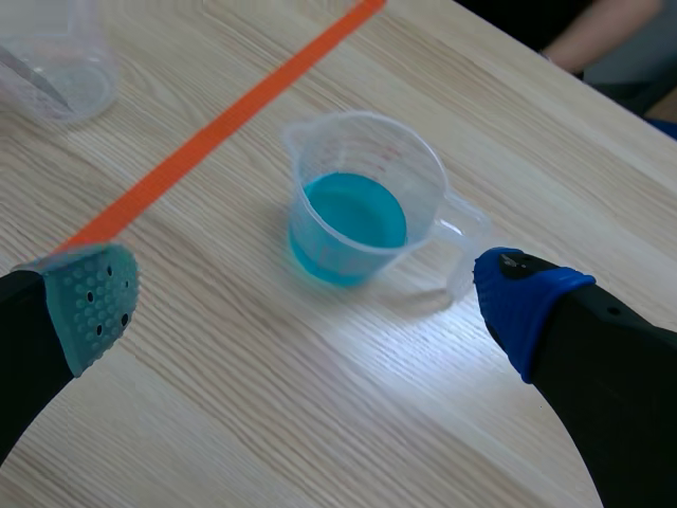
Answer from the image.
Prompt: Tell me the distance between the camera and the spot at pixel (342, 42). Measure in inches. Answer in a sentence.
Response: As far as I can tell, the spot at pixel (342, 42) is 15.7 inches from the camera.

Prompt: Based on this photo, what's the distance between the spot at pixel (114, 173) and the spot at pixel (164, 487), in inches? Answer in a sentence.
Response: The spot at pixel (164, 487) lies at a distance from the spot at pixel (114, 173) of about 8.3 inches.

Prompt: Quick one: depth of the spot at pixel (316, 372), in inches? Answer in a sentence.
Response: The spot at pixel (316, 372) has a depth from the camera of 10.6 inches.

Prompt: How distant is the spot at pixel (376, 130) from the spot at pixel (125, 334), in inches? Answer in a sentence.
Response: In the real scene, the spot at pixel (125, 334) and the spot at pixel (376, 130) are separated by 7.9 inches, point to point.

